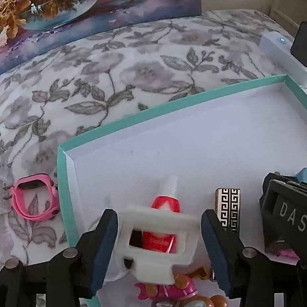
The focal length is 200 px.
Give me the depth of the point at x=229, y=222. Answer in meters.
0.148
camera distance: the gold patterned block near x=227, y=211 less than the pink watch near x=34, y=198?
yes
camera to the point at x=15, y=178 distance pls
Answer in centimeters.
20.9
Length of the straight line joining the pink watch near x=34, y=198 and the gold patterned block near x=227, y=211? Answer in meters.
0.197
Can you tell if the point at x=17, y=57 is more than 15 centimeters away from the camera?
yes
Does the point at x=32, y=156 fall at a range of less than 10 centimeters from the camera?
no
